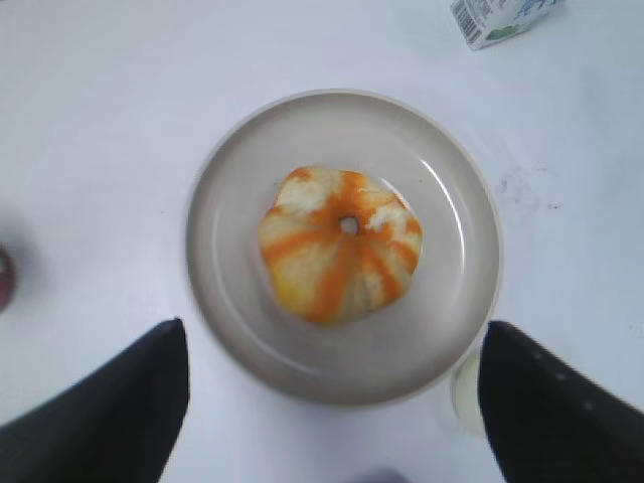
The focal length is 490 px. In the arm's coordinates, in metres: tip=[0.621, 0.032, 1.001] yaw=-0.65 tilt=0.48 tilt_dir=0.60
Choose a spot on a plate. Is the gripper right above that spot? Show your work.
Plate: pixel (464, 292)
Spot straight below the gripper: (276, 307)
Gap right in the picture ≈ 0.130 m
Gap up in the picture ≈ 0.011 m
Picture right, in the arm's axes = (cos(yaw), sin(yaw)) = (cos(-0.65), sin(-0.65)) = (0.796, -0.605)
Picture up, in the arm's axes = (-sin(yaw), cos(yaw)) = (0.605, 0.796)
Move = gap right · picture right + gap up · picture up = 0.130 · (0.796, -0.605) + 0.011 · (0.605, 0.796) = (0.110, -0.070) m
New position = tip + move = (0.621, 0.032) + (0.110, -0.070) = (0.731, -0.038) m
Distance to move = √(0.110² + (-0.070)²) = 0.130 m
Lined up (within 0.02 m)? 0.130 ≥ 0.02, so no
